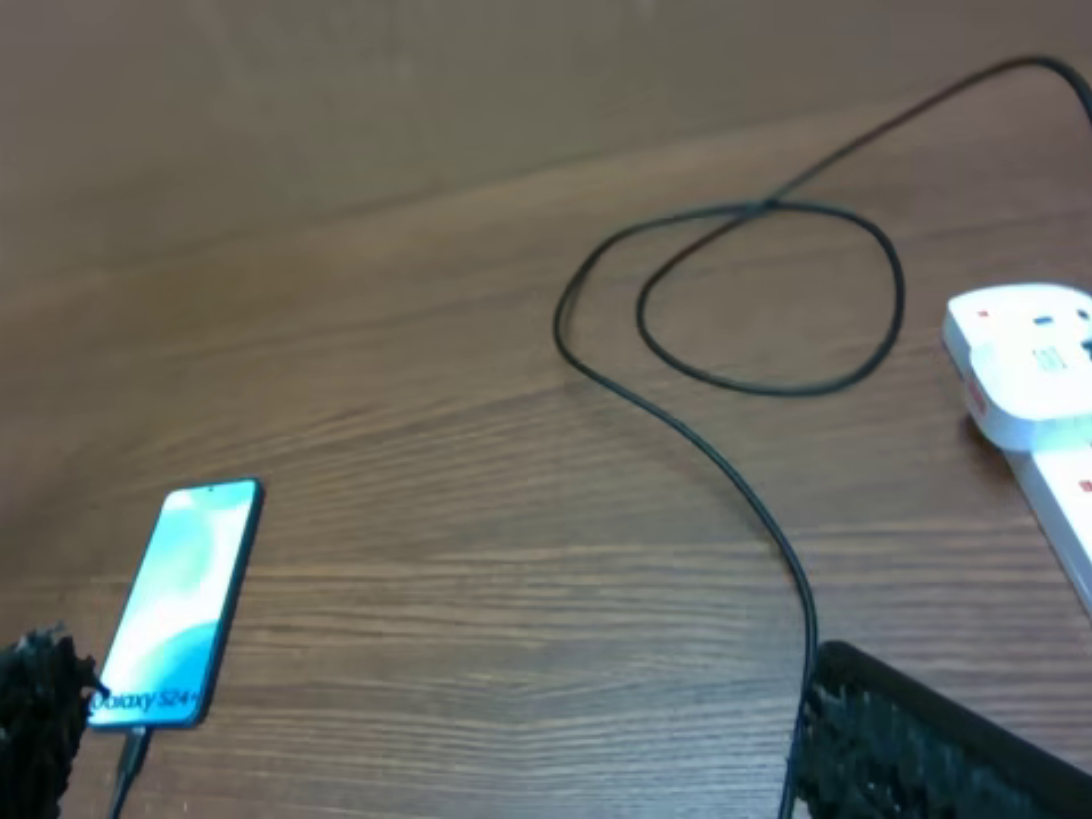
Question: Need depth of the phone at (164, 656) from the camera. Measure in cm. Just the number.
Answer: 41.8

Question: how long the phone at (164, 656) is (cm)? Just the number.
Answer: 15.4

